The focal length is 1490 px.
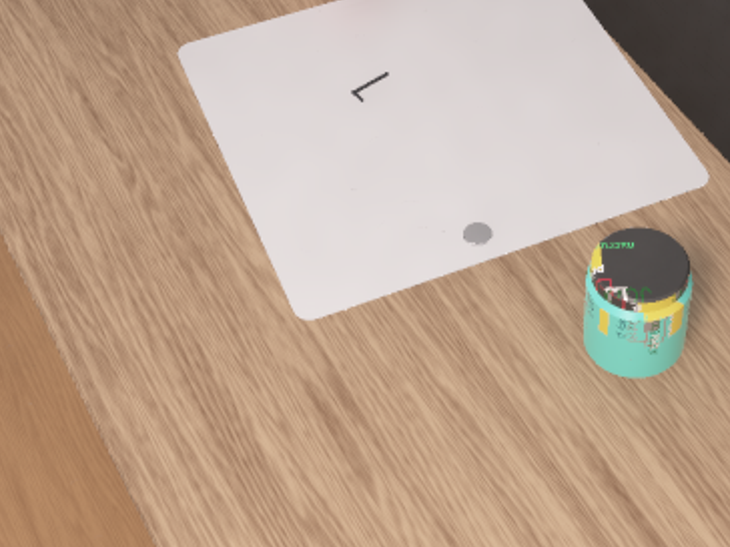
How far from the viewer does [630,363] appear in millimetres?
1122

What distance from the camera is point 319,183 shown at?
130.1cm

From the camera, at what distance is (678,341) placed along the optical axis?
1.122 m

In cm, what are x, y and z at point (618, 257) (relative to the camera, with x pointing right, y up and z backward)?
(18.8, 1.2, -109.6)

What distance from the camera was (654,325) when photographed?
1.086 m

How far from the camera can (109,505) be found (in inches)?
76.25

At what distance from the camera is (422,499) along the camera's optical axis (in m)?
1.090

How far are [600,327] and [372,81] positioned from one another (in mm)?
381

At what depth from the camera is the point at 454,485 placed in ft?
3.594

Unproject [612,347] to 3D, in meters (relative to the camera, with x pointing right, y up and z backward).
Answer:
(0.187, -0.056, -1.116)

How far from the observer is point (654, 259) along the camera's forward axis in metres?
1.092

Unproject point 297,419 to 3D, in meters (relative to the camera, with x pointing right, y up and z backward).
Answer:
(-0.051, -0.111, -1.145)

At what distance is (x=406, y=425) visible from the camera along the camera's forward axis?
3.718ft
